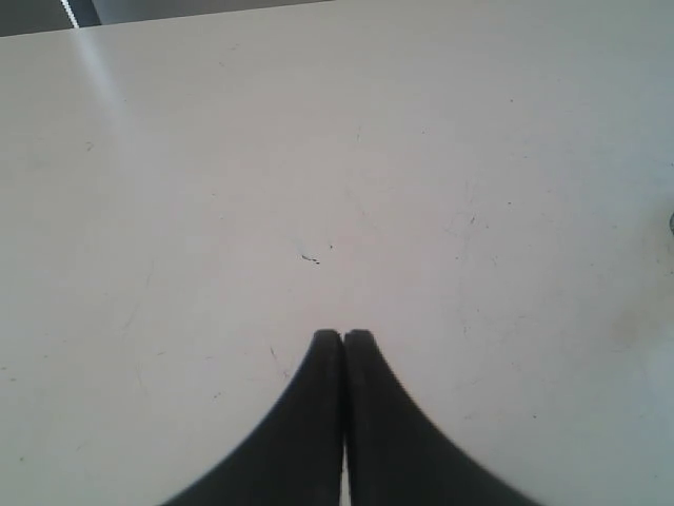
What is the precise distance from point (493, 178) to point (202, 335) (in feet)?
0.736

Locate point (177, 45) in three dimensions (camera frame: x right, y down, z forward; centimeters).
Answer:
(-18.6, -21.7, 61.6)

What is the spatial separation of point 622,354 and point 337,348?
0.213 meters

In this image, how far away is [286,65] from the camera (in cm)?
54.7

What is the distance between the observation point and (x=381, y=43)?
1.858 ft

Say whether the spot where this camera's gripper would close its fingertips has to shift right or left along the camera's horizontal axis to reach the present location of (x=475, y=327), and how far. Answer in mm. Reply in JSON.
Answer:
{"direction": "right", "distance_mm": 73}

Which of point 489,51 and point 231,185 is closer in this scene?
point 231,185

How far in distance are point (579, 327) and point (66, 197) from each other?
366 millimetres

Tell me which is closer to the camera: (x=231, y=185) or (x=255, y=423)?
(x=255, y=423)

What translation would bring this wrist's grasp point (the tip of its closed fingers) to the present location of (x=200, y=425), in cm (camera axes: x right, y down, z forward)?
(-6.6, 6.2, 13.2)

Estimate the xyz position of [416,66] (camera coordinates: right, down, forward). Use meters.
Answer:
(0.081, -0.161, 0.516)

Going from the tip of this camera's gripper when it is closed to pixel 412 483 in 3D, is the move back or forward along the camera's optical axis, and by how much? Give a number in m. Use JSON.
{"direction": "back", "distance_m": 0.057}

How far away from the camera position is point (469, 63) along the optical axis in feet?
1.673

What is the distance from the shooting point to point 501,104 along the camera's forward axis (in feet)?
1.461

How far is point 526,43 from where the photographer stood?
532 millimetres

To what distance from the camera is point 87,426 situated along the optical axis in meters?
0.257

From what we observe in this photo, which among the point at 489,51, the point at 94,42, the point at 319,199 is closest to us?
the point at 319,199

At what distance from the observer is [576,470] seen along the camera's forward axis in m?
0.222

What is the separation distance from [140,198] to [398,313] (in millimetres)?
220

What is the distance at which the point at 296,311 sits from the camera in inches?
11.66

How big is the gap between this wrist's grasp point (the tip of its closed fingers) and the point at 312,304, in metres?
0.180

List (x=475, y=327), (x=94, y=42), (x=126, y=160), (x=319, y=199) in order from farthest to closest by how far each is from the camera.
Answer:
1. (x=94, y=42)
2. (x=126, y=160)
3. (x=319, y=199)
4. (x=475, y=327)

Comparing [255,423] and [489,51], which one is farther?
[489,51]

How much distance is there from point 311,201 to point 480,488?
31.4 cm

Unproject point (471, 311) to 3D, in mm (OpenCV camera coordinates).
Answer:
(75, 45, 285)

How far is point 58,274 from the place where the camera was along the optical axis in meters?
0.339
